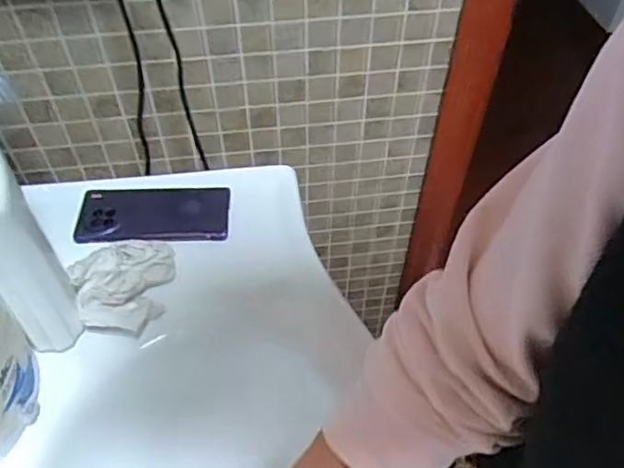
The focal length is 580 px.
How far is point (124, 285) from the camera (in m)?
0.548
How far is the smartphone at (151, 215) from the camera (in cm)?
65.1
